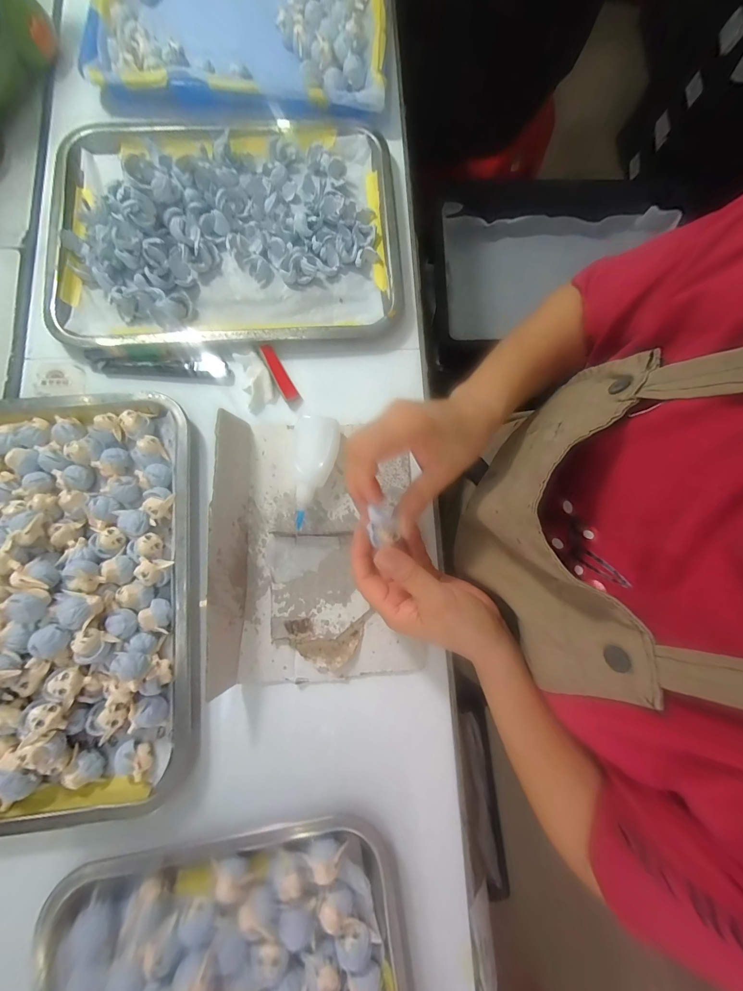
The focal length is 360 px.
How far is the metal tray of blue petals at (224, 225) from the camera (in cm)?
36.8
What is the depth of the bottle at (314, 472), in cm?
33.4
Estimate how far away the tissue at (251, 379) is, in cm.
35.2
